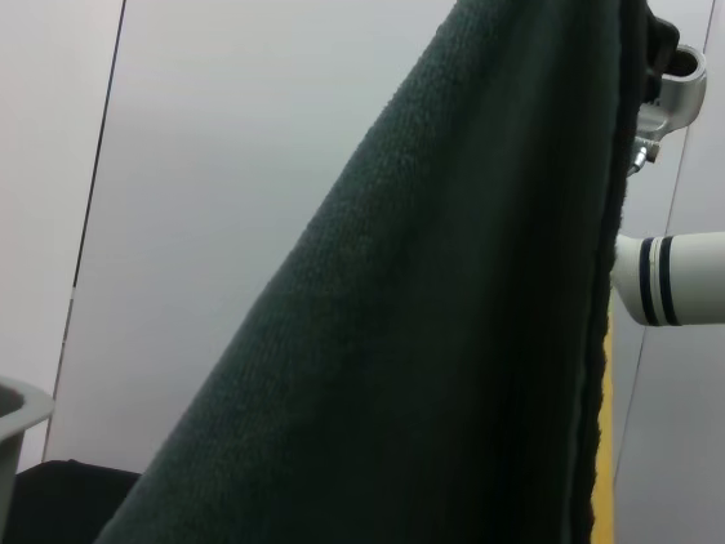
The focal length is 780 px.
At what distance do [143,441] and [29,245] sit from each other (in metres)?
0.23

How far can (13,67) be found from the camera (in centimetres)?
62.8

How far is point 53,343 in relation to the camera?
76.8cm

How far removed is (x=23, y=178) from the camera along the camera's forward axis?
672mm

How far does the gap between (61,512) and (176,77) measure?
420 millimetres

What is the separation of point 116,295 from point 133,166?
127 millimetres

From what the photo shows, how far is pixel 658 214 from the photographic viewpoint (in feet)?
3.04

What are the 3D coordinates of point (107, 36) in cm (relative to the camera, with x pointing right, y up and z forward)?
(-23.7, 21.9, 73.8)

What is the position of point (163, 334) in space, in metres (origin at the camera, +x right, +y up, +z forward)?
(-0.197, -0.062, 0.779)

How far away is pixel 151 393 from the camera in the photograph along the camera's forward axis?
2.568 ft

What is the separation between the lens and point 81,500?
29.68 inches

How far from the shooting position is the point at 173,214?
2.526 feet

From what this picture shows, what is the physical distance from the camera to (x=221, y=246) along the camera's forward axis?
776 mm

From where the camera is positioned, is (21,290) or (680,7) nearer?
(21,290)

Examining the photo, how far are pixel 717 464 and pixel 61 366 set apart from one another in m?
0.73

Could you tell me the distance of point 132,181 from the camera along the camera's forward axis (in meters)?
0.76

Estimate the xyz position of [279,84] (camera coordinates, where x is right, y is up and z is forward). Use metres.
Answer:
(-0.081, 0.183, 0.768)

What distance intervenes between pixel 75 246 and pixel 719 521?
2.563ft

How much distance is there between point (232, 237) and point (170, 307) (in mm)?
92

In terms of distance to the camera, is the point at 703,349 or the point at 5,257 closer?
the point at 5,257
